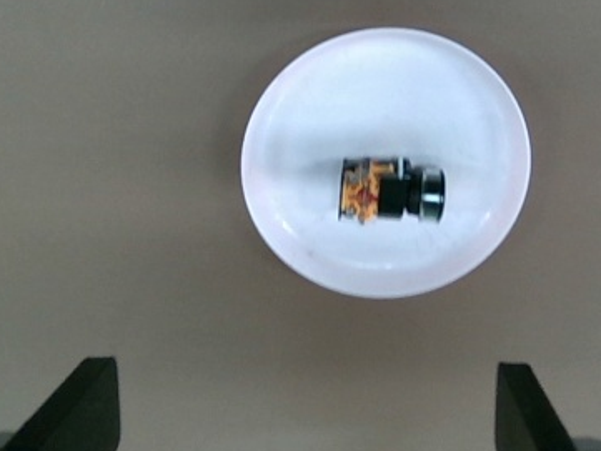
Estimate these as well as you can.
<question>Distance from the jaw tips to the plate at (368, 84) along the approach axis (m)? Return JSON.</question>
<answer>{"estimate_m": 0.256}</answer>
<question>Which way to the plate at (368, 84) from the tool tip, left or right? Return JSON.</question>
<answer>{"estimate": "right"}</answer>
<question>In the tool frame, what's the up-or-down component of the offset to the plate at (368, 84) from the tool axis (m)? Return JSON. Positive means down.</question>
<answer>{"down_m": -0.069}</answer>
